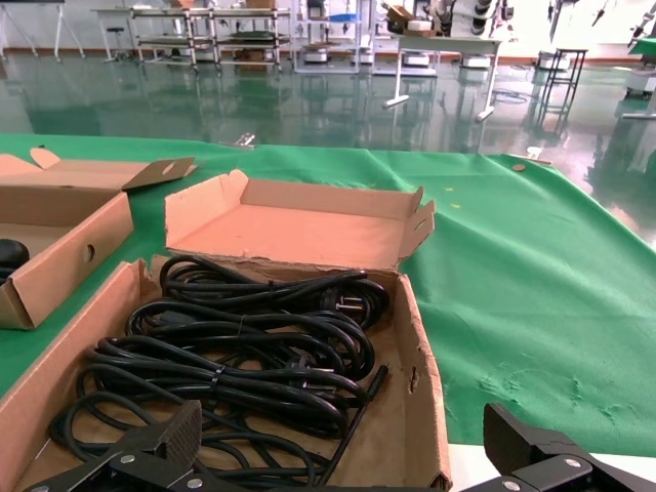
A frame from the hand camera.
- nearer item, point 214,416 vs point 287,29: point 214,416
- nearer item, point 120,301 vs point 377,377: point 377,377
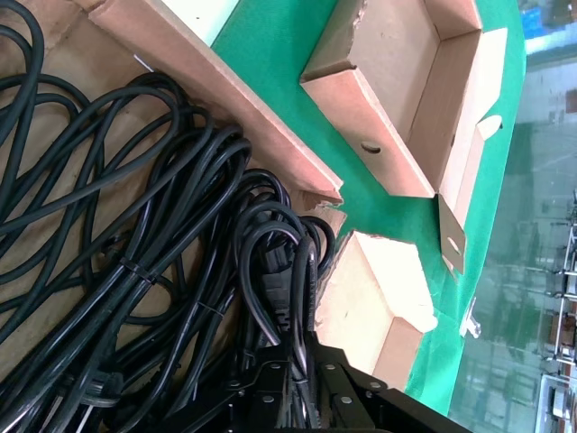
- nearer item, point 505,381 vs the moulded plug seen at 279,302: moulded plug seen at 279,302
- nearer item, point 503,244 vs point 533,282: point 503,244
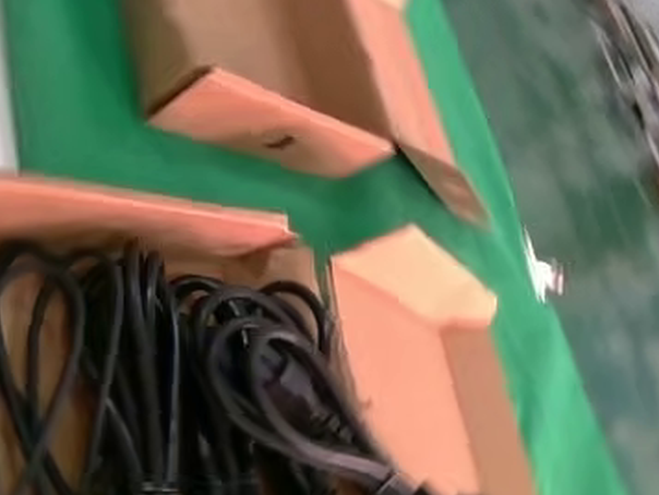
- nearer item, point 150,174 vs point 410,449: point 150,174
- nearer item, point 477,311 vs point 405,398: point 405,398
